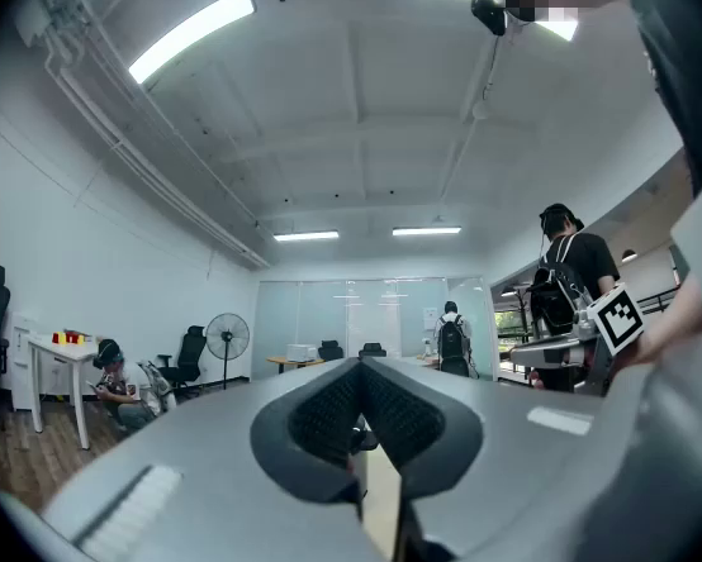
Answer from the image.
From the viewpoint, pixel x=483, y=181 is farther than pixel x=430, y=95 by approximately 1.3 m.
